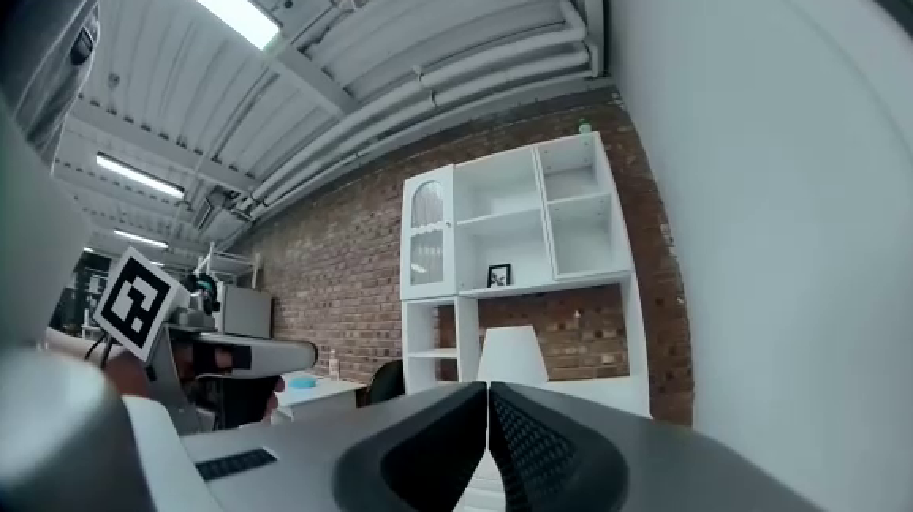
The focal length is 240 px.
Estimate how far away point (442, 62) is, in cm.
140.2
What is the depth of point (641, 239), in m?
1.072
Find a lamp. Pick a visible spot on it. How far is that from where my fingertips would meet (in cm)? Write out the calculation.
Where the fingertips would meet: at (476, 381), depth ≈ 10.7 cm
Lamp: at (513, 359), depth ≈ 65.6 cm
Forward = object depth - fingertip depth = 65.6 - 10.7 = 54.9 cm
Right of the fingertips ≈ 6.9 cm
Down from the fingertips ≈ 20.7 cm
Straight-line distance = √(forward² + right² + down²) = √(54.9² + 6.9² + 20.7²) = 59.1 cm
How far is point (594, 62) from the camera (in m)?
1.073
